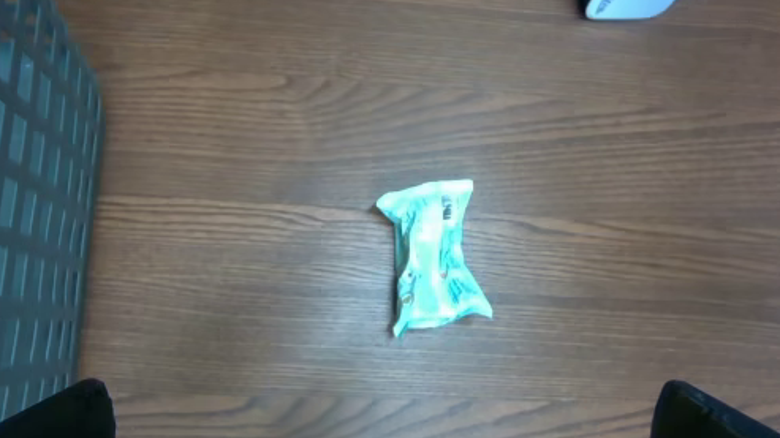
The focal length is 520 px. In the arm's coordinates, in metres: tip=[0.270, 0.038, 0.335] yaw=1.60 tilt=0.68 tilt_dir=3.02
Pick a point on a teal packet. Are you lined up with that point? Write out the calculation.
Teal packet: pixel (440, 296)
Spot straight below the gripper: (325, 357)
Gap right in the image ~ 0.092 m
Gap up in the image ~ 0.049 m
Image right, in the arm's axes = (cos(yaw), sin(yaw)) = (cos(1.60), sin(1.60)) = (-0.029, 1.000)
Image up, in the arm's axes = (-sin(yaw), cos(yaw)) = (-1.000, -0.029)
Move = gap right * image right + gap up * image up = 0.092 * (-0.029, 1.000) + 0.049 * (-1.000, -0.029) = (-0.052, 0.091) m
Target = tip + move = (0.270, 0.038) + (-0.052, 0.091) = (0.218, 0.129) m
Length of the move = sqrt((-0.052)**2 + 0.091**2) = 0.105 m
Lined up (within 0.02 m)? 0.105 >= 0.02, so no
